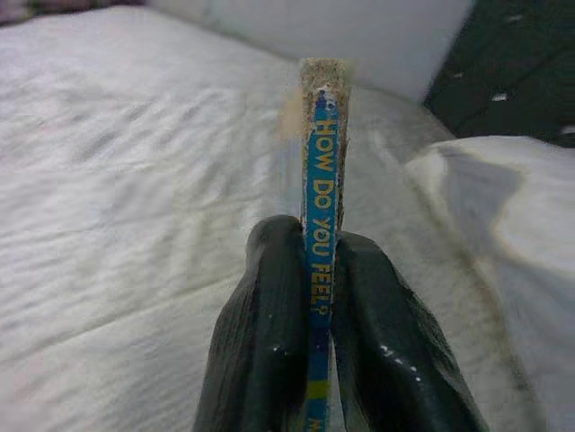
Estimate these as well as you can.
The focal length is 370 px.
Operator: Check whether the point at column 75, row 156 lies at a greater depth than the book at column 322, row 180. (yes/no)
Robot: Yes
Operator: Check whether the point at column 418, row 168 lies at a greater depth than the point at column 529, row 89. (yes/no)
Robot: No
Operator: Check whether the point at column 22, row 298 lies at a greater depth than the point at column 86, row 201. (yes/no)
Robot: No
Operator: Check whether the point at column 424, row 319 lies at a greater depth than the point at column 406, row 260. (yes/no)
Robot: No
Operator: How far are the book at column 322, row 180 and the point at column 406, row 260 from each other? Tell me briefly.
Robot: About 0.437 m, straight-line.
